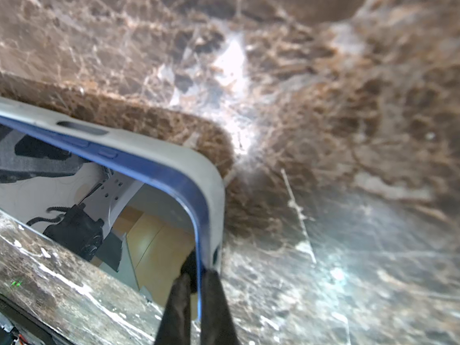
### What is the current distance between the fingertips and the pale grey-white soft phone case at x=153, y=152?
The straight-line distance between the gripper tips and the pale grey-white soft phone case at x=153, y=152 is 5 centimeters.

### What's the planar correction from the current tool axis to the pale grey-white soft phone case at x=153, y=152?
Aligning the claw with the pale grey-white soft phone case at x=153, y=152 in the gripper frame takes 1 centimeter to the left and 4 centimeters up.

